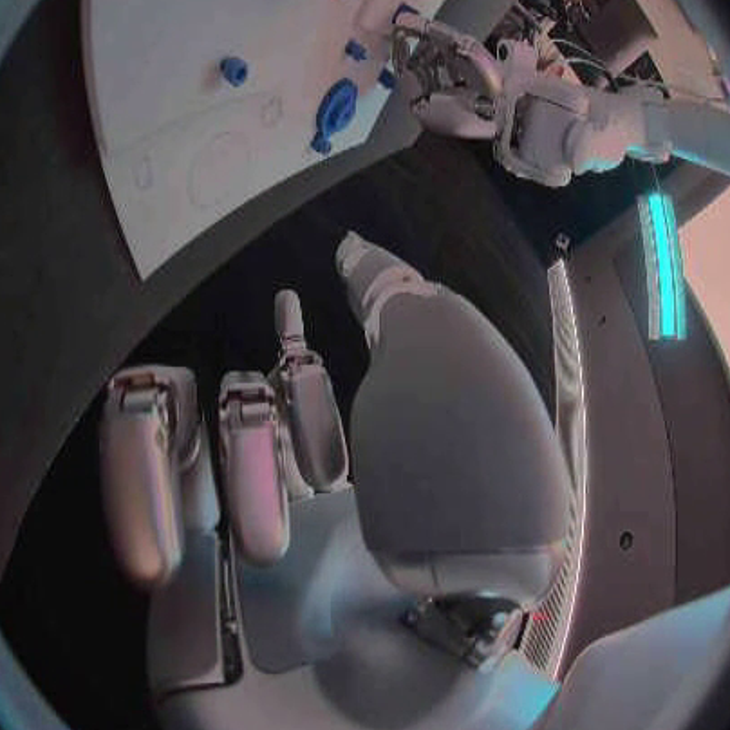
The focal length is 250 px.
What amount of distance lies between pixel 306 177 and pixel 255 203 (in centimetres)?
10.1

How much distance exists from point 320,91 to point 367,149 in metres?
0.275

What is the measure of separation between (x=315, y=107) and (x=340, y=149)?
0.134 meters

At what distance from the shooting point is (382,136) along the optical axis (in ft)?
1.387

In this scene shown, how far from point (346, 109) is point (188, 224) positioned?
19.7cm

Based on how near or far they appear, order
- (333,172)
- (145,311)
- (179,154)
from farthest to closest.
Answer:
(333,172)
(145,311)
(179,154)

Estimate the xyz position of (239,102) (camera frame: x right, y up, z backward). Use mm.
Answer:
(-91, 154, -121)

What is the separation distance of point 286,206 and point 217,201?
0.163 metres

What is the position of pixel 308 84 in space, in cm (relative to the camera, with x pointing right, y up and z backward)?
(-5.1, 20.8, -16.1)

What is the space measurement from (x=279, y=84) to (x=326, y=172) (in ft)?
0.751

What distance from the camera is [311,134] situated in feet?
0.754

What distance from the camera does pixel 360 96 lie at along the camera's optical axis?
0.242m

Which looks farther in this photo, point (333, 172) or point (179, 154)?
point (333, 172)

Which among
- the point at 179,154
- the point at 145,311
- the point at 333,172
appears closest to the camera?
the point at 179,154

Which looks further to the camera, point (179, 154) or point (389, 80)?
point (389, 80)

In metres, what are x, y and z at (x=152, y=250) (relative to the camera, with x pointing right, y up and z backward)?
(-0.175, 0.074, -0.145)

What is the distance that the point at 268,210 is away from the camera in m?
0.292

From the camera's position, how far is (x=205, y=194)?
0.160 metres

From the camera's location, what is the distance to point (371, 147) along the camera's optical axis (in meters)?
0.426

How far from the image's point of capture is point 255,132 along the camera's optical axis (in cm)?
16.0

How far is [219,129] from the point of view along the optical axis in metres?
0.125

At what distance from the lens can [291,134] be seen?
20.3cm
